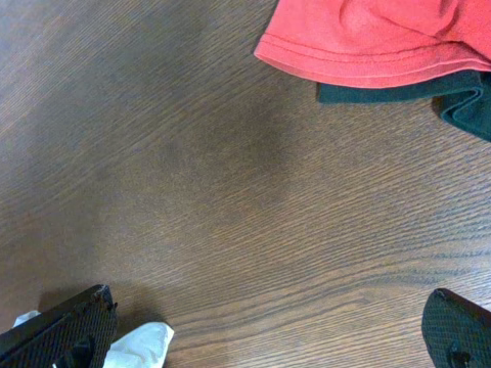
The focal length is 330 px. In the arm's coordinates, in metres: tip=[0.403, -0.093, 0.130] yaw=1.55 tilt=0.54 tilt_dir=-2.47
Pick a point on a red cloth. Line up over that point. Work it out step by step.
Red cloth: at (372, 44)
Where the gripper would land: (343, 230)
Error right in the image ≈ 0.018 m
Error up in the image ≈ 0.120 m
Image right, in the arm's axes = (cos(yaw), sin(yaw)) = (cos(1.55), sin(1.55)) = (0.021, 1.000)
Image up, in the arm's axes = (-sin(yaw), cos(yaw)) = (-1.000, 0.021)
Move = error right × image right + error up × image up = 0.018 × (0.021, 1.000) + 0.120 × (-1.000, 0.021) = (-0.120, 0.021) m
New position = tip + move = (0.403, -0.093) + (-0.120, 0.021) = (0.283, -0.072) m
Length of the move = √((-0.120)² + 0.021²) = 0.122 m
Already lined up (within 0.02 m)? 0.122 ≥ 0.02, so no
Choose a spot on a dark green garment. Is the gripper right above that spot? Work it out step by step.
Dark green garment: at (482, 105)
Where the gripper would land: (343, 230)
Error right in the image ≈ 0.078 m
Error up in the image ≈ 0.078 m
Image right, in the arm's axes = (cos(yaw), sin(yaw)) = (cos(1.55), sin(1.55)) = (0.021, 1.000)
Image up, in the arm's axes = (-sin(yaw), cos(yaw)) = (-1.000, 0.021)
Move = error right × image right + error up × image up = 0.078 × (0.021, 1.000) + 0.078 × (-1.000, 0.021) = (-0.076, 0.080) m
New position = tip + move = (0.403, -0.093) + (-0.076, 0.080) = (0.327, -0.013) m
Length of the move = √((-0.076)² + 0.080²) = 0.110 m
Lined up (within 0.02 m)? 0.110 ≥ 0.02, so no
